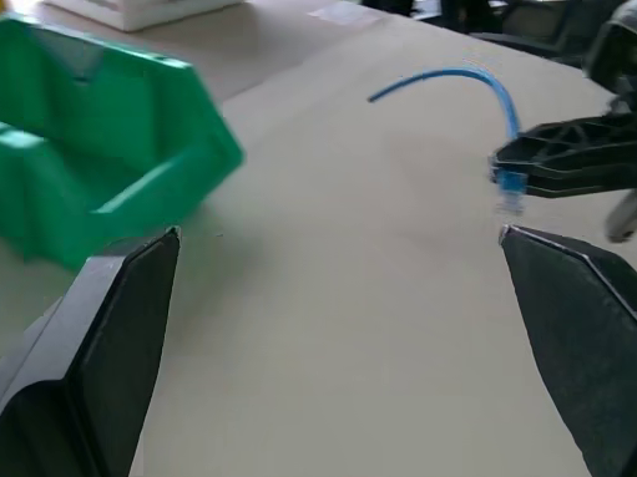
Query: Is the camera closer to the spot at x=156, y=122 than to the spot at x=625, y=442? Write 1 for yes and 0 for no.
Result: 0
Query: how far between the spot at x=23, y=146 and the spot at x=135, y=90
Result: 10.8 cm.
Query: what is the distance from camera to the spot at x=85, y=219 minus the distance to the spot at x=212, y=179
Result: -7.4 cm.
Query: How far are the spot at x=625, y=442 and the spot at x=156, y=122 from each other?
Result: 28.7 cm.
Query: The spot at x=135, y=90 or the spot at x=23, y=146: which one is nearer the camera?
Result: The spot at x=23, y=146.
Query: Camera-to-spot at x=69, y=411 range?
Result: 6.1 cm.
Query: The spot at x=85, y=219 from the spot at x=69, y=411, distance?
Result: 17.1 cm.
